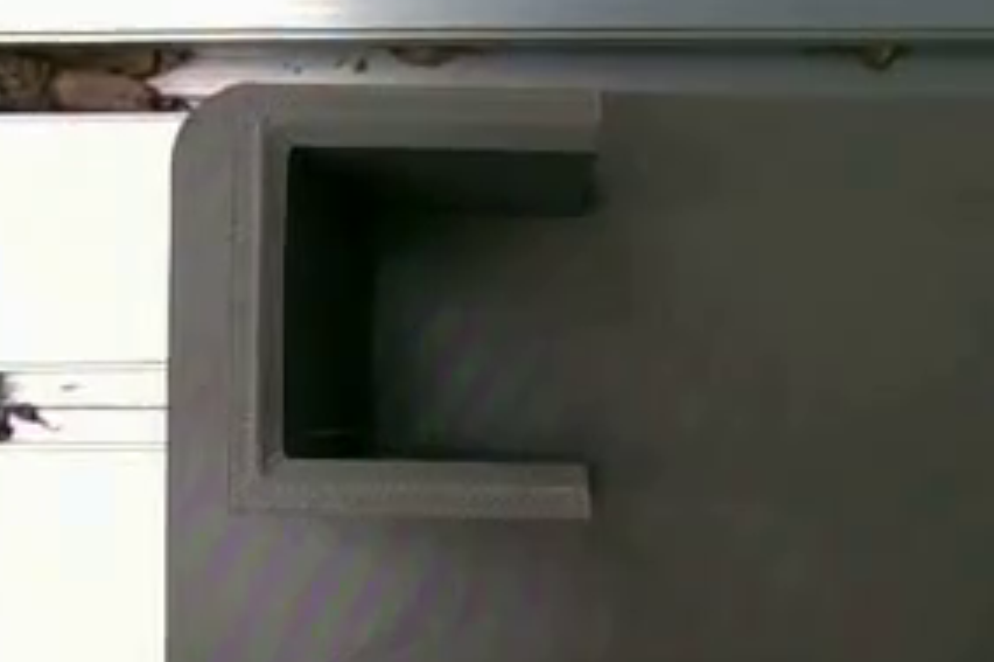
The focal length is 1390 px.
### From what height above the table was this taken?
~17.1 centimetres

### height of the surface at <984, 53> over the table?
~0.0 centimetres

